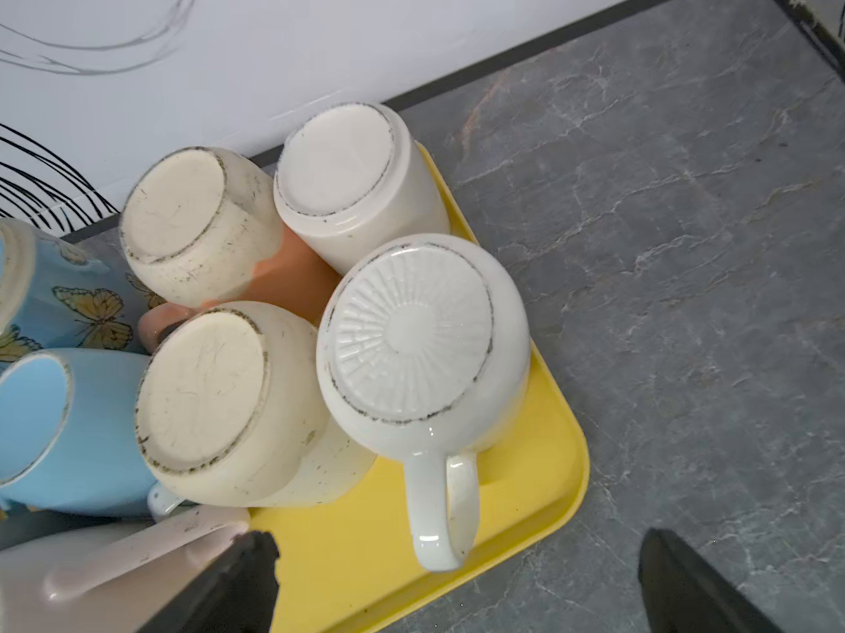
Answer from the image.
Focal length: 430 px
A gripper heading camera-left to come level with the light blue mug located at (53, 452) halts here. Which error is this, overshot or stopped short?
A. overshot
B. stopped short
B

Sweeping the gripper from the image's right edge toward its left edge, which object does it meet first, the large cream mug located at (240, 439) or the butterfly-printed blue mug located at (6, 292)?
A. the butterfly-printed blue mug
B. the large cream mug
B

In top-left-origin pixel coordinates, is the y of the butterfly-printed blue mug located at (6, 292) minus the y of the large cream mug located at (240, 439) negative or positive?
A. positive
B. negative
B

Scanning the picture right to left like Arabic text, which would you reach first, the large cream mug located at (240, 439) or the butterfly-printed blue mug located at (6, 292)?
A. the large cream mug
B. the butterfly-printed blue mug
A

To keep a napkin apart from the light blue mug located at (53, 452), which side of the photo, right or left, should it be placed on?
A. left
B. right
B

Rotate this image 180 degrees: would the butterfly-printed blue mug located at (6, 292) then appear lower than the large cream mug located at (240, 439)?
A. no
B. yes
B

